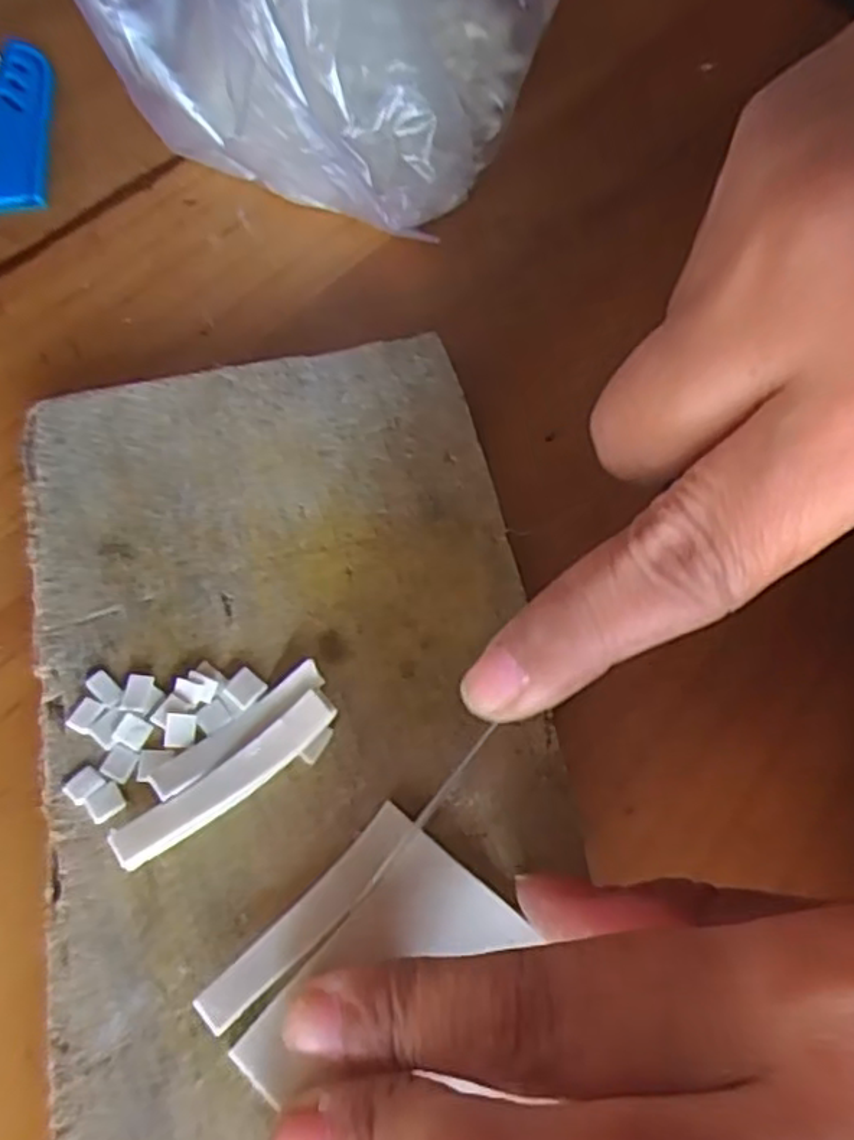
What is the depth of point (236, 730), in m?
0.167
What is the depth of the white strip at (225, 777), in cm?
16.4
